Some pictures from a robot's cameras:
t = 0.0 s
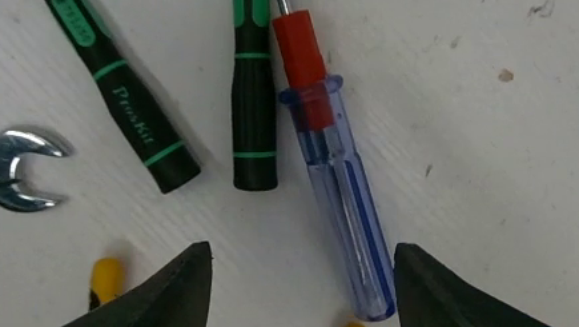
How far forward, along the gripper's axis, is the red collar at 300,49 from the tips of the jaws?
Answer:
7.1 cm
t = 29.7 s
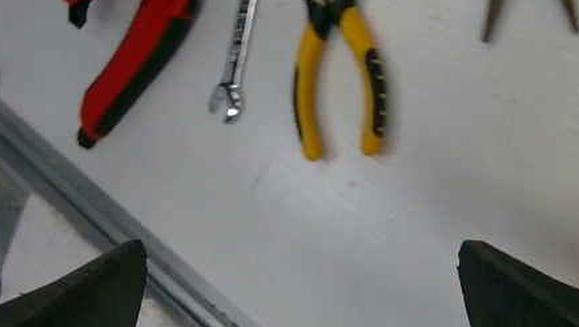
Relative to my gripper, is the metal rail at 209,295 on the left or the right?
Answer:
Left
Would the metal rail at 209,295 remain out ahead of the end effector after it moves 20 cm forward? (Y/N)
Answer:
N
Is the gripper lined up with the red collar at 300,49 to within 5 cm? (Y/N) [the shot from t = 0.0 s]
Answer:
Y
